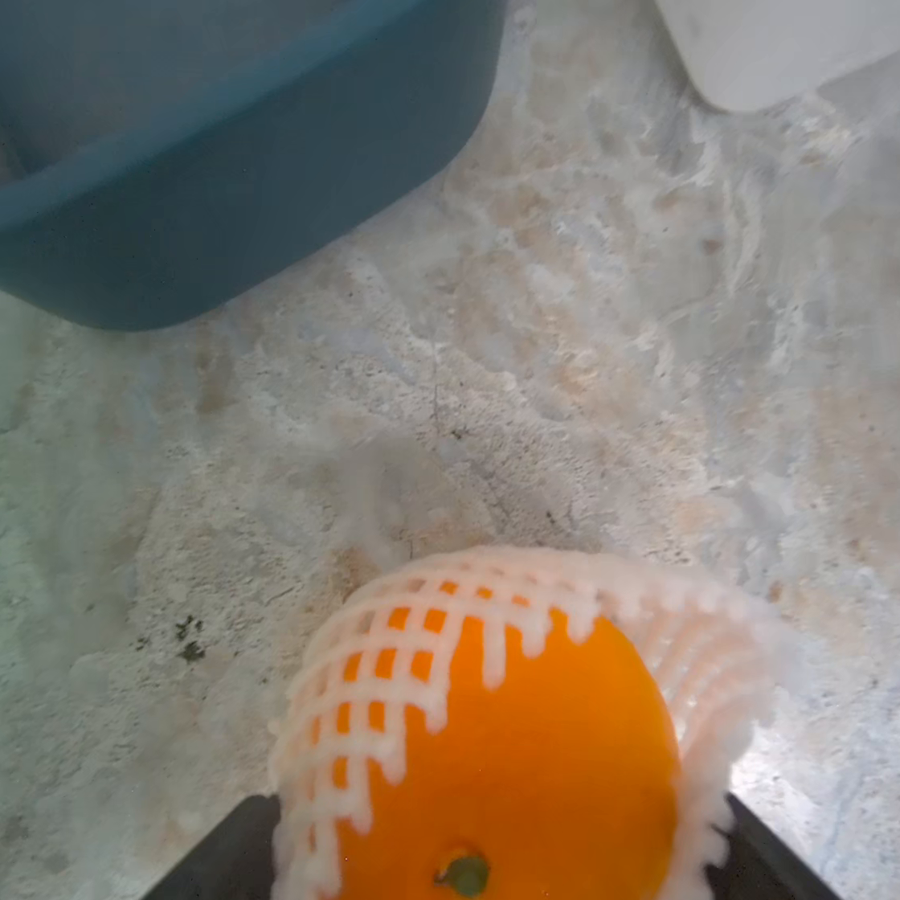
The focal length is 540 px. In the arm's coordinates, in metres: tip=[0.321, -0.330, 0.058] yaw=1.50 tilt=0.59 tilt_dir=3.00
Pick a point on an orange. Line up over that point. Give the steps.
Orange: at (515, 775)
Going straight down, the gripper lands at: (494, 804)
Error right in the picture ~ 0.002 m
Error up in the picture ~ 0.008 m
Picture right, in the arm's axes = (cos(yaw), sin(yaw)) = (cos(1.50), sin(1.50)) = (0.071, 0.997)
Picture up, in the arm's axes = (-sin(yaw), cos(yaw)) = (-0.997, 0.071)
Move = error right * picture right + error up * picture up = 0.002 * (0.071, 0.997) + 0.008 * (-0.997, 0.071) = (-0.008, 0.003) m
New position = tip + move = (0.321, -0.330) + (-0.008, 0.003) = (0.313, -0.327) m
Length of the move = sqrt((-0.008)**2 + 0.003**2) = 0.009 m
Lined up before the move (within 0.02 m)? 0.009 < 0.02, so yes
